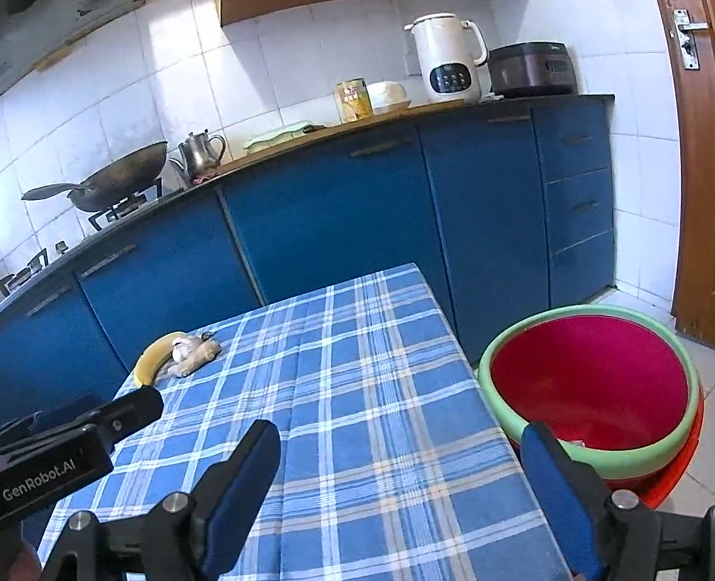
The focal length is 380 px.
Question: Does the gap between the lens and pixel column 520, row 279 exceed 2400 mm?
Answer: No.

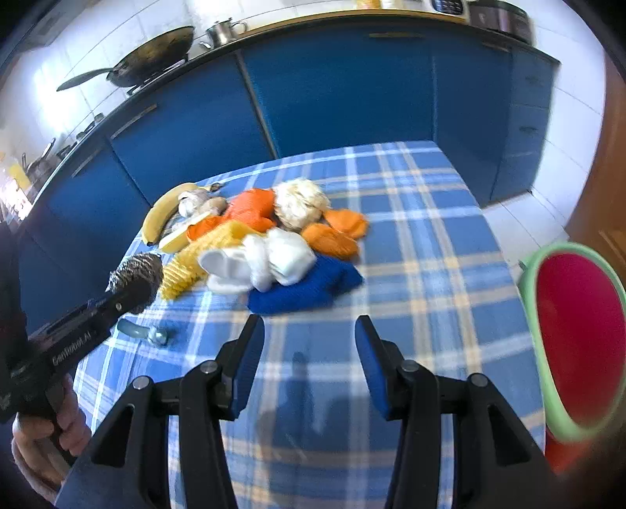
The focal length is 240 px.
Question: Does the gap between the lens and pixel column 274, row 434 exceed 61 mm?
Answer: Yes.

